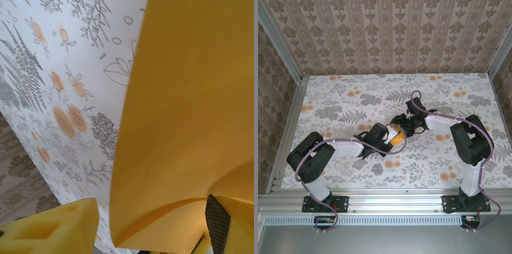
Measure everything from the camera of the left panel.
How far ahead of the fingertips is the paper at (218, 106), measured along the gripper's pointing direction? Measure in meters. Approximately 0.019 m.
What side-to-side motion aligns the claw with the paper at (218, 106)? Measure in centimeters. 2.9 cm right, more or less.
